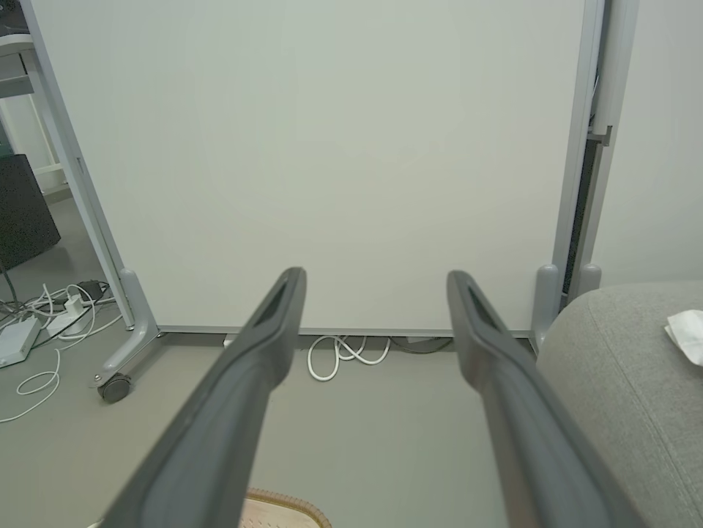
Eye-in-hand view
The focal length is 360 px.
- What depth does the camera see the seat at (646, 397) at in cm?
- 27.2 cm.
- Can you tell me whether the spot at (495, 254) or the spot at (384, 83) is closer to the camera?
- The spot at (384, 83).
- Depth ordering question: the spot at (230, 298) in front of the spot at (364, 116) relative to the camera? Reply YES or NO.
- NO.
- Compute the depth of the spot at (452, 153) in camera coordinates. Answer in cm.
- 62.3 cm.
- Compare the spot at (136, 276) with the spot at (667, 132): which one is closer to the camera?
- The spot at (667, 132).
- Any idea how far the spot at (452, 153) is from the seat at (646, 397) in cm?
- 47.0 cm.
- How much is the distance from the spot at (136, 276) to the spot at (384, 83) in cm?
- 72.5 cm.
